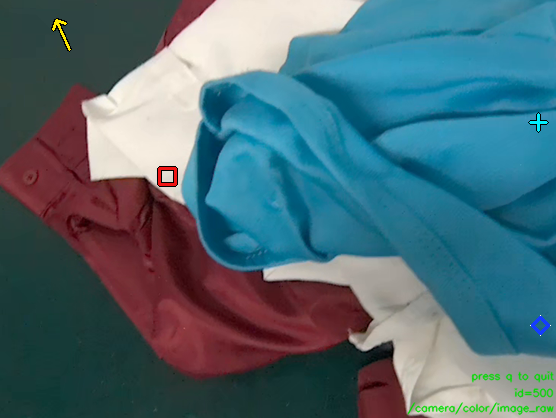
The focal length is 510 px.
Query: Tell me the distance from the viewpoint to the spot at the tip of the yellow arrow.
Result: 50.8 centimetres.
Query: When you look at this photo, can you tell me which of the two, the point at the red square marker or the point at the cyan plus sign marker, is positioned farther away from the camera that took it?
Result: The point at the red square marker.
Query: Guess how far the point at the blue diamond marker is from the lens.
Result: 17.5 centimetres.
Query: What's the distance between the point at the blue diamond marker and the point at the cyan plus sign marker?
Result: 6.8 centimetres.
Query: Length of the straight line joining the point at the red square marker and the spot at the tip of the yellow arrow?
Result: 24.1 centimetres.
